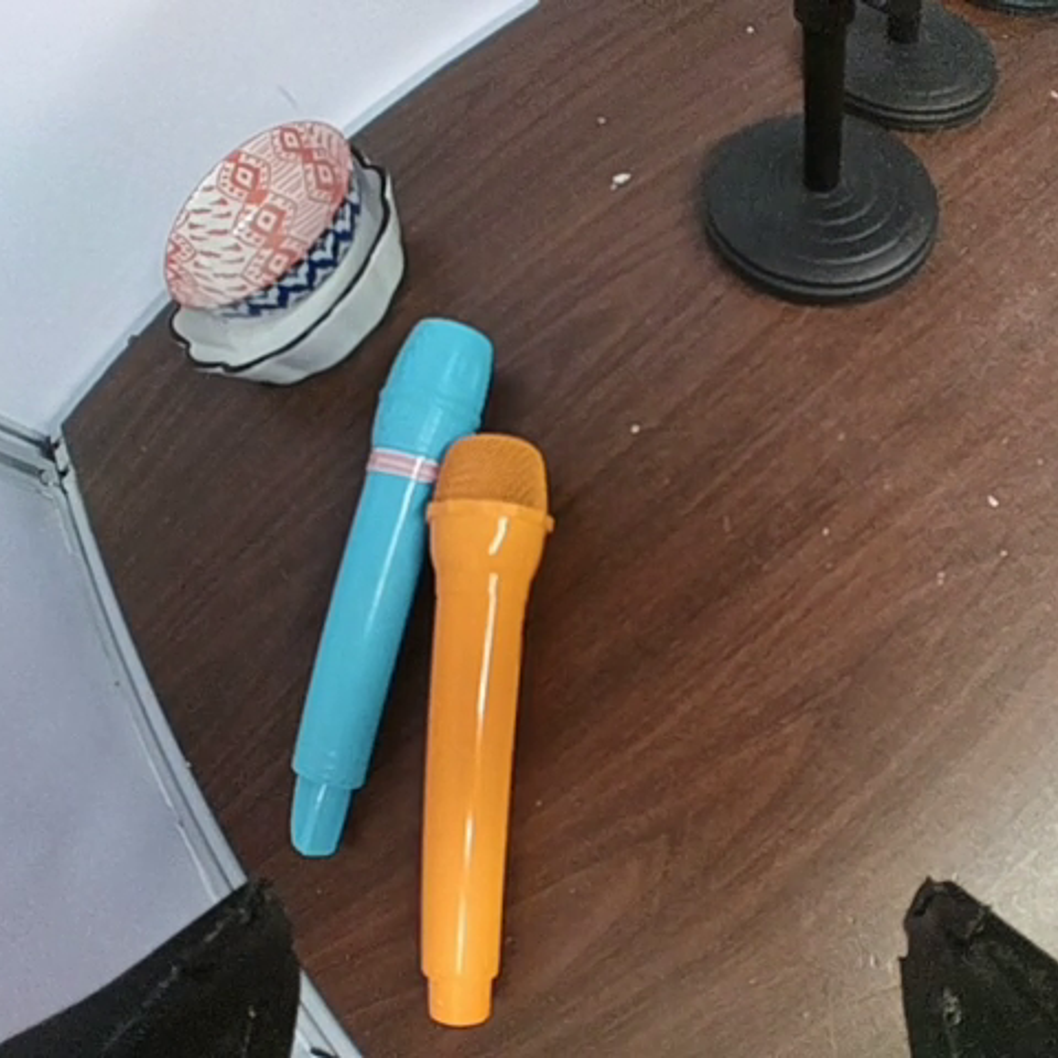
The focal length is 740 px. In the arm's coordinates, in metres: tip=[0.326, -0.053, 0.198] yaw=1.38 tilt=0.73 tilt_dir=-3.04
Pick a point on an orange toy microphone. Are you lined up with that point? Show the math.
Orange toy microphone: at (488, 516)
Where the gripper would land if it went straight down: (723, 817)
Error right in the image ~ -0.078 m
Error up in the image ~ 0.110 m
Image right, in the arm's axes = (cos(yaw), sin(yaw)) = (cos(1.38), sin(1.38)) = (0.190, 0.982)
Image up, in the arm's axes = (-sin(yaw), cos(yaw)) = (-0.982, 0.190)
Move = error right * image right + error up * image up = -0.078 * (0.190, 0.982) + 0.110 * (-0.982, 0.190) = (-0.123, -0.056) m
Target = tip + move = (0.326, -0.053) + (-0.123, -0.056) = (0.203, -0.109) m
Distance to move = sqrt((-0.123)**2 + (-0.056)**2) = 0.135 m
Lined up (within 0.02 m)? 0.135 >= 0.02, so no
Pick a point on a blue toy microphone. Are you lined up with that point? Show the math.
Blue toy microphone: at (437, 384)
Where the gripper would land if it went straight down: (723, 817)
Error right in the image ~ -0.106 m
Error up in the image ~ 0.171 m
Image right, in the arm's axes = (cos(yaw), sin(yaw)) = (cos(1.38), sin(1.38)) = (0.190, 0.982)
Image up, in the arm's axes = (-sin(yaw), cos(yaw)) = (-0.982, 0.190)
Move = error right * image right + error up * image up = -0.106 * (0.190, 0.982) + 0.171 * (-0.982, 0.190) = (-0.188, -0.072) m
Target = tip + move = (0.326, -0.053) + (-0.188, -0.072) = (0.138, -0.125) m
Distance to move = sqrt((-0.188)**2 + (-0.072)**2) = 0.201 m
Lined up (within 0.02 m)? 0.201 >= 0.02, so no
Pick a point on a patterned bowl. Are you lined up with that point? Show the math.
Patterned bowl: at (267, 203)
Where the gripper would land if it went straight down: (723, 817)
Error right in the image ~ -0.231 m
Error up in the image ~ 0.312 m
Image right, in the arm's axes = (cos(yaw), sin(yaw)) = (cos(1.38), sin(1.38)) = (0.190, 0.982)
Image up, in the arm's axes = (-sin(yaw), cos(yaw)) = (-0.982, 0.190)
Move = error right * image right + error up * image up = -0.231 * (0.190, 0.982) + 0.312 * (-0.982, 0.190) = (-0.350, -0.168) m
Target = tip + move = (0.326, -0.053) + (-0.350, -0.168) = (-0.024, -0.221) m
Distance to move = sqrt((-0.350)**2 + (-0.168)**2) = 0.388 m
Lined up (within 0.02 m)? 0.388 >= 0.02, so no
